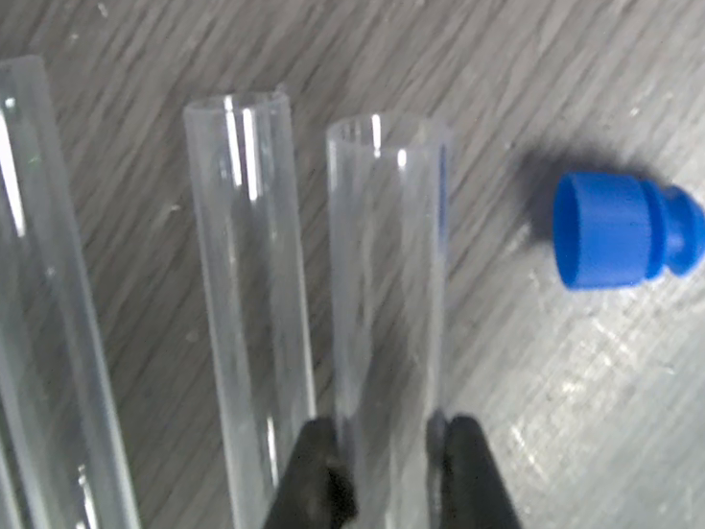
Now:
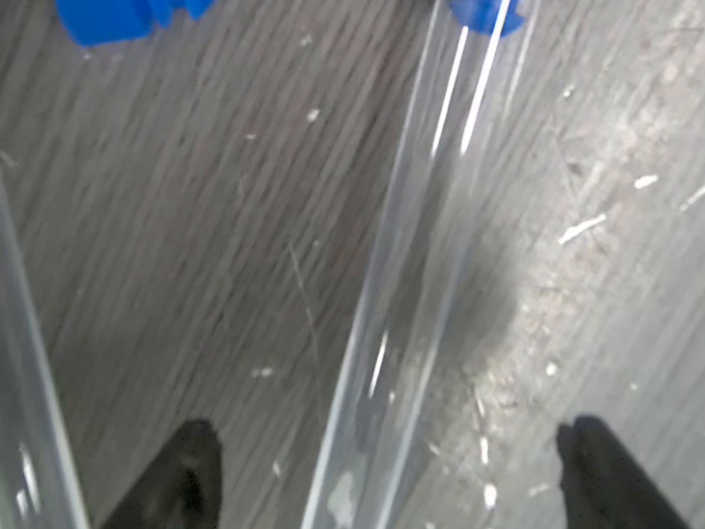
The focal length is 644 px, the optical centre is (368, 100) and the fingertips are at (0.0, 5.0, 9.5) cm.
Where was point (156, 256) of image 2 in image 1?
[555, 470]
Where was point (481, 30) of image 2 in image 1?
out of view
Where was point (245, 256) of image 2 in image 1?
[642, 481]
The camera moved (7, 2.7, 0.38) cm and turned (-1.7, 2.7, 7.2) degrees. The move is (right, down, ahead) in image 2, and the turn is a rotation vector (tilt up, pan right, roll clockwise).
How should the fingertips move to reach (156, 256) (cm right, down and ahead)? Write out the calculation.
Same point in image 1: (555, 470)
Lens distortion: small
Without the rotation = (555, 470) rotated by (1.7, -2.7, -7.2) degrees = (562, 417)
Shift in x = 562 − 156 = 406 px
Pixels from centre = 562 − 368 = 194 px
Depth = (focal length × move right − pixels from centre × move ahead) / shift = (644 × 7 − 194 × 0.38) / 406 = (4508 − 73.72) / 406 = 4434.28 / 406 = 10.9 cm
Right of the camera = (x − centre x) × depth / focal length = (156 − 368) × 10.9 / 644 = -3.6 cm
Down from the camera = (y − centre y) × depth / focal length = (256 − 100) × 10.9 / 644 = 2.6 cm
Offset = (right, down, depth) − fingertips = (-3.6, 2.6, 10.9) − (0.0, 5.0, 9.5) = (-3.6, -2.4, 1.4) cm
Between the fingers? no
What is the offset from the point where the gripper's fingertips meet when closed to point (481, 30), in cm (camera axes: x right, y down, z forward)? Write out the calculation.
Same point in image 1: out of view, so can't triangulate
Depth by eye ≈ 9.5 cm
Right of the camera = (x − centre x) × depth / focal length = (481 − 368) × 9.5 / 644 = 1.7 cm
Down from the camera = (y − centre y) × depth / focal length = (30 − 100) × 9.5 / 644 = -1.0 cm
Offset = (right, down, depth) − fingertips = (1.7, -1.0, 9.5) − (0.0, 5.0, 9.5) = (1.7, -6.0, 0.0) cm
Between the fingers? no
